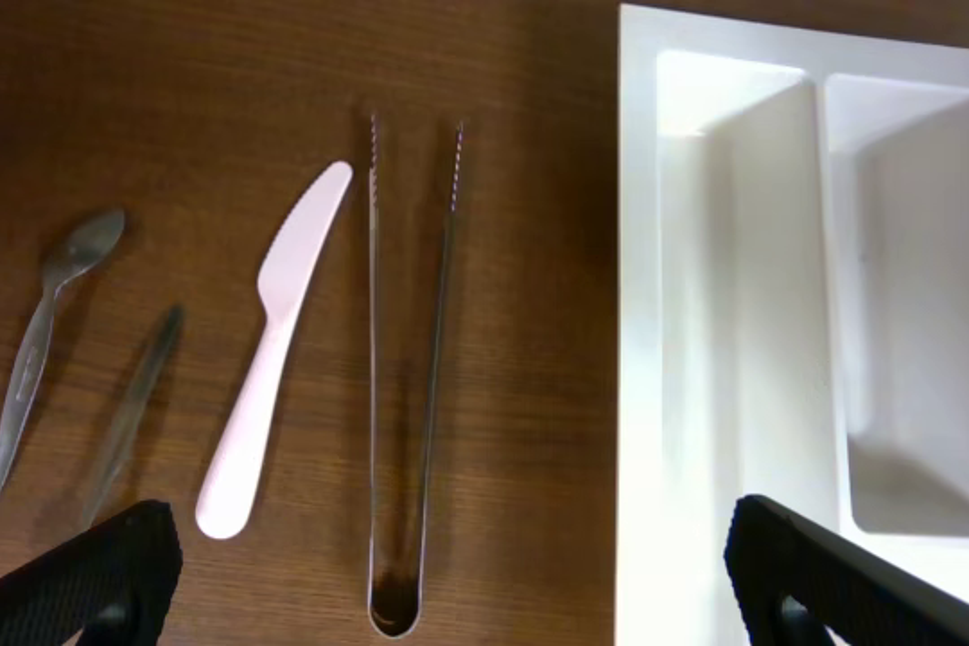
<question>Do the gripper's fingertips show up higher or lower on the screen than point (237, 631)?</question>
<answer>higher</answer>
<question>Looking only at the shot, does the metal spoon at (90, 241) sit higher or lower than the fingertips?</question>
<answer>higher</answer>
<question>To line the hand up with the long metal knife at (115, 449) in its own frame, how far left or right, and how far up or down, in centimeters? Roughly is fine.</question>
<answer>left: 14, then down: 8</answer>
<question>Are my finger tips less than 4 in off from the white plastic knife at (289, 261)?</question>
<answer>no</answer>
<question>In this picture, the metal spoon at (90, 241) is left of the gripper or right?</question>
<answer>left</answer>
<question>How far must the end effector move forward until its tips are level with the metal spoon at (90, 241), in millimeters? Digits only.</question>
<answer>175</answer>
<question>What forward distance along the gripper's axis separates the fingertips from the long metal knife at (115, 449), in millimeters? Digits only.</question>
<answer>123</answer>
